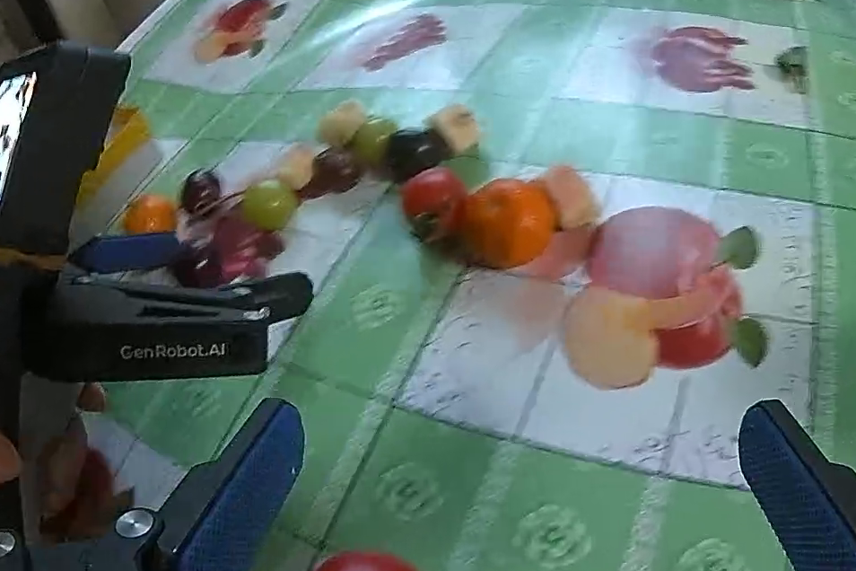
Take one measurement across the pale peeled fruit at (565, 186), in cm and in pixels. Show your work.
True span ≈ 2.8 cm
Opposite edges: (555, 165), (583, 225)
Span in pixels = √((583 - 555)² + (225 - 165)²) = 66 px
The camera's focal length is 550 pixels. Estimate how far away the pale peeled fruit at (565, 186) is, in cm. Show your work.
Distance = focal length × true span / span in pixels = 550 × 2.8 / 66 = 23.3 cm
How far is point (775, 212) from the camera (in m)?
0.224
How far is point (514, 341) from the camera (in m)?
0.198
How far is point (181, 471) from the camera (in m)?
0.171
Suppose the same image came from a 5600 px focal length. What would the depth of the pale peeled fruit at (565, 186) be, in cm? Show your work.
Distance = focal length × true span / span in pixels = 5600 × 2.8 / 66 = 237.6 cm
